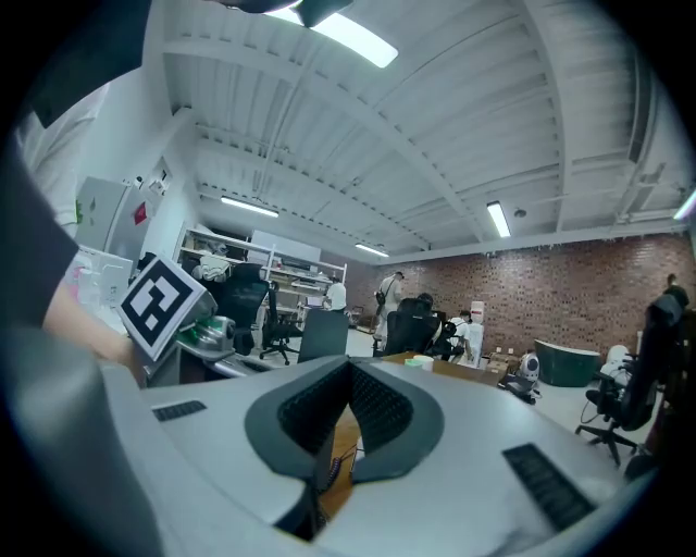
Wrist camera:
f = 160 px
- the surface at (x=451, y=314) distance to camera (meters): 3.32
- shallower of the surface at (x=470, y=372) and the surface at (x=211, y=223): surface at (x=470, y=372)
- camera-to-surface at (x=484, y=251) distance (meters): 2.94
